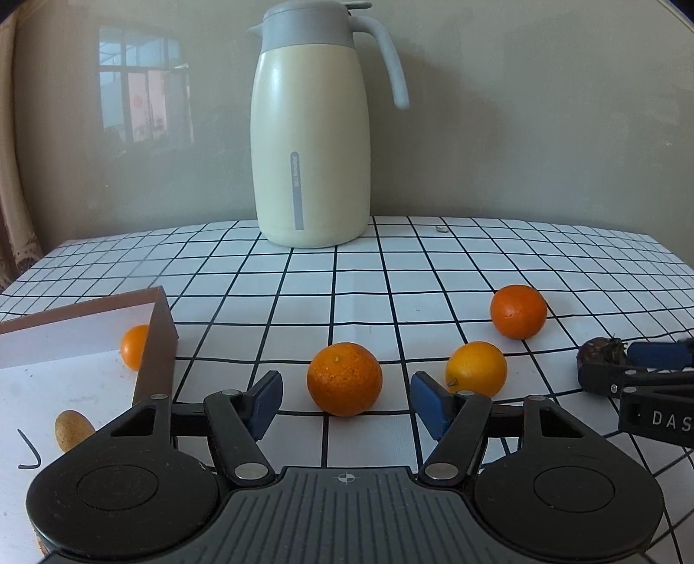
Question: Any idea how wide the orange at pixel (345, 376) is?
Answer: approx. 0.038 m

